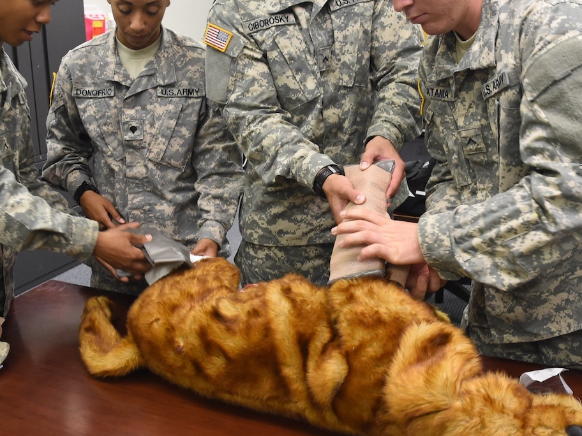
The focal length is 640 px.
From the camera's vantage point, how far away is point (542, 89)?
43.8 inches

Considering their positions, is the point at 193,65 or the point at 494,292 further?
the point at 193,65

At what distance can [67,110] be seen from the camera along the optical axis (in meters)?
2.12

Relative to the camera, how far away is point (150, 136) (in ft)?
6.63

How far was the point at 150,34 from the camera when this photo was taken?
6.67 feet

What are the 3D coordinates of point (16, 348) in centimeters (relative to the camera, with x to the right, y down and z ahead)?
(-65, 31, 153)

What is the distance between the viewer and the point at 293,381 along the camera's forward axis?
116cm

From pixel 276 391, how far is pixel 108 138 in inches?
46.2

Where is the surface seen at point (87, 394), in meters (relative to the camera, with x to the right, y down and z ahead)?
(-0.42, 0.36, 1.33)

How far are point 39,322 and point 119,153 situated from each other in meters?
0.62

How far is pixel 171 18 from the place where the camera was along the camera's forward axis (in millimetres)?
6240

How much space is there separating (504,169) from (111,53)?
135 cm

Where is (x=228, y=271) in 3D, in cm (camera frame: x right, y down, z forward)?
(-14, 12, 147)

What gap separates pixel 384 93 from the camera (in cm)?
188

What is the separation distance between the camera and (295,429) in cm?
120

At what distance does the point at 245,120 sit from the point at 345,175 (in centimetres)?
38

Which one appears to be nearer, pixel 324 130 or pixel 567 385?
pixel 567 385

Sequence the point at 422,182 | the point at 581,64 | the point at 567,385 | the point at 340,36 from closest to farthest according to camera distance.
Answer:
the point at 581,64 → the point at 567,385 → the point at 340,36 → the point at 422,182

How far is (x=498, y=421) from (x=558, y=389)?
39 centimetres

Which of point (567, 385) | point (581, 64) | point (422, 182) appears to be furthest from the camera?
point (422, 182)

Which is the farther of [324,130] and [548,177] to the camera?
[324,130]

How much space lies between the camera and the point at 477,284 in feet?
4.98

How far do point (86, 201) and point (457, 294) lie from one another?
8.74 ft
